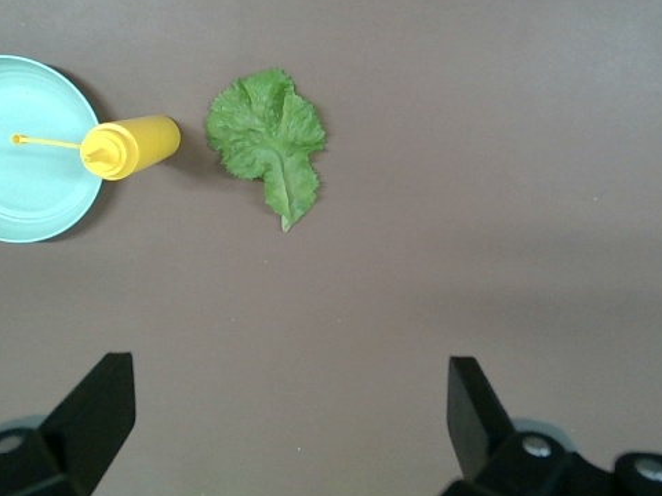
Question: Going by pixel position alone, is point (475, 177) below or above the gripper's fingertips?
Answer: Above

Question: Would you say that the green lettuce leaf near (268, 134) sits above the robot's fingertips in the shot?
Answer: Yes

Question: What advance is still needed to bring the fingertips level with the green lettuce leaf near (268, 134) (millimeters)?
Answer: Around 408 mm

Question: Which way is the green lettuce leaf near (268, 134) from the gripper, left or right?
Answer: Left

